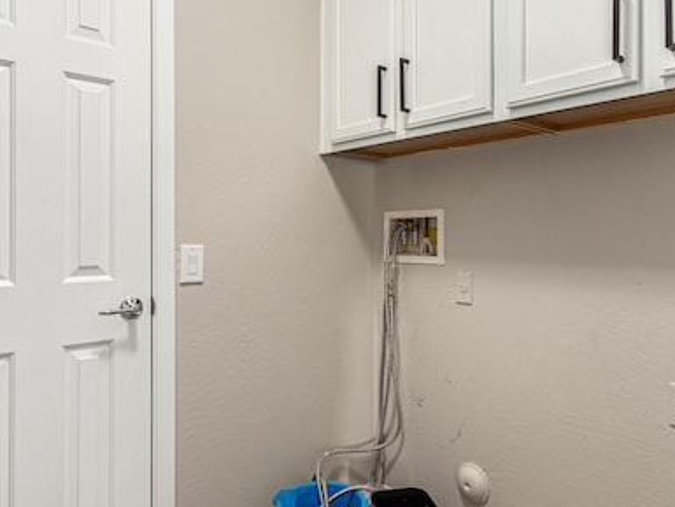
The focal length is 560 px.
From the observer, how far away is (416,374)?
220cm

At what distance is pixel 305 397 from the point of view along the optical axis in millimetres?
2143

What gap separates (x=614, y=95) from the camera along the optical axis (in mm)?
1296

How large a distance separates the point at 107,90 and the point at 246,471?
4.38ft

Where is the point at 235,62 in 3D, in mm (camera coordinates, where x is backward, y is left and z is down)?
(-1900, 348, -658)

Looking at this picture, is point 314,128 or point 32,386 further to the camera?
point 314,128

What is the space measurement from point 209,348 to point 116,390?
0.31m

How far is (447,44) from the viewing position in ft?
5.38

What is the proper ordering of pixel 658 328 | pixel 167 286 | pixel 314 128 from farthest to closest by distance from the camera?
pixel 314 128 → pixel 167 286 → pixel 658 328

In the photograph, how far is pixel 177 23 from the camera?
1.76m

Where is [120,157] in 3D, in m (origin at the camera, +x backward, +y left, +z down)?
(-1.66, 0.64, -0.29)

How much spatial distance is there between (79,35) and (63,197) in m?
0.46

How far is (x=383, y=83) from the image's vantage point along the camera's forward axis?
1853 mm

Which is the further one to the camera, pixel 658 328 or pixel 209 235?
pixel 209 235

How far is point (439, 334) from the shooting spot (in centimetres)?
210

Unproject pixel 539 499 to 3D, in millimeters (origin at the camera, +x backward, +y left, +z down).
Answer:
(-1806, -652, 789)

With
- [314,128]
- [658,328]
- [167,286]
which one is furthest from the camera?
[314,128]

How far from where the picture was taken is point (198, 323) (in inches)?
73.0

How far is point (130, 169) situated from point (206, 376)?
2.34ft

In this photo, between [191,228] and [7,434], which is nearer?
[7,434]

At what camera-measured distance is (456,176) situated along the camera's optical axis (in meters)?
2.01

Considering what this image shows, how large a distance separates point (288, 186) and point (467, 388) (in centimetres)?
98

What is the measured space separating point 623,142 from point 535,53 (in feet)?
1.26
